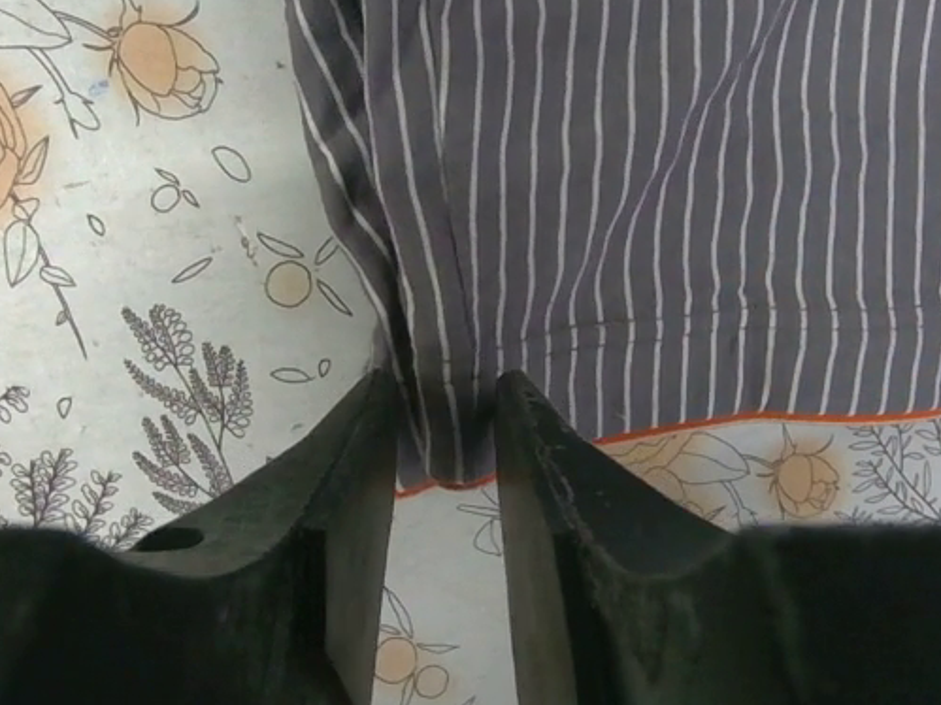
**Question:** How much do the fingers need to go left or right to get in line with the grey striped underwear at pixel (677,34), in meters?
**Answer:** 0.046 to the right

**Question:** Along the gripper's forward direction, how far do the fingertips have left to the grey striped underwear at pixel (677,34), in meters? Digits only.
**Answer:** 0.060

